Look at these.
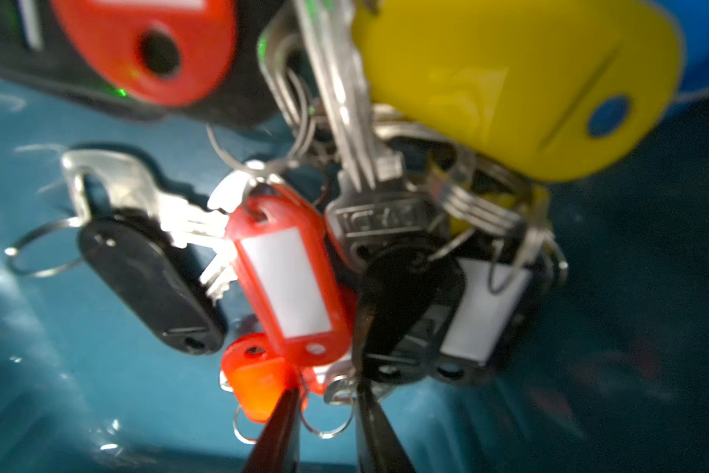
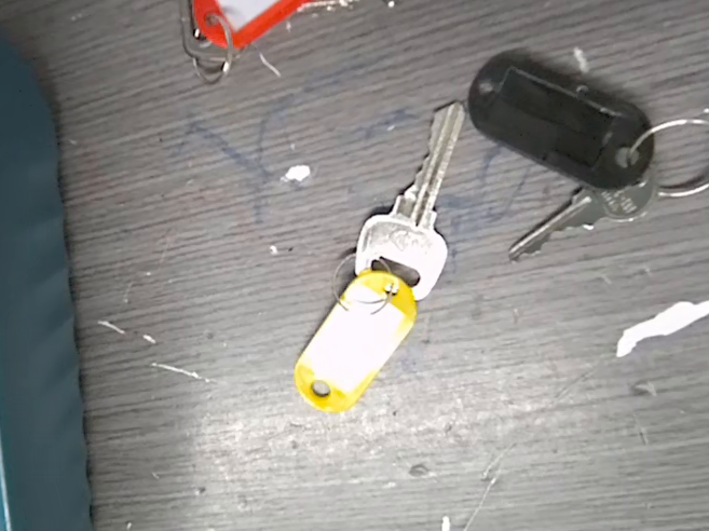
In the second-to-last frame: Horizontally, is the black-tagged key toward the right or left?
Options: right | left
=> left
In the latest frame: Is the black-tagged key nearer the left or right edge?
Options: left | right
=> right
